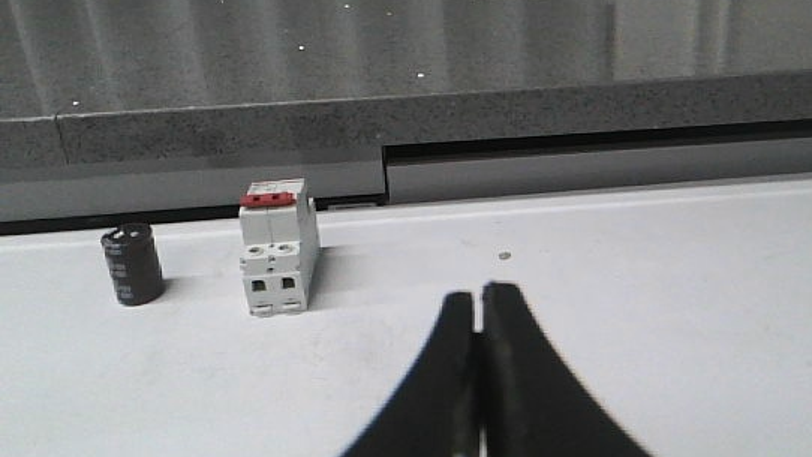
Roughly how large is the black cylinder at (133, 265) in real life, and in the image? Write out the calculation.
True size ≈ 5.1 cm
Edge pixels: (123, 225), (143, 302)
Size in pixels = sqrt((143 - 123)^2 + (302 - 225)^2) = 80 px
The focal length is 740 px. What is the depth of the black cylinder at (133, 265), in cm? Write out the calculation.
Distance from the camera = focal length * true size / size in pixels = 740 * 5.1 / 80 = 47.2 cm
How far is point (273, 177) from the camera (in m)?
0.581
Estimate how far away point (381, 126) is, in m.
0.558
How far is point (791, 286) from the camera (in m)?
0.472
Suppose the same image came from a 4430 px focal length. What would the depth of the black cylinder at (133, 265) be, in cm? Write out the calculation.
Distance from the camera = focal length * true size / size in pixels = 4430 * 5.1 / 80 = 282.4 cm
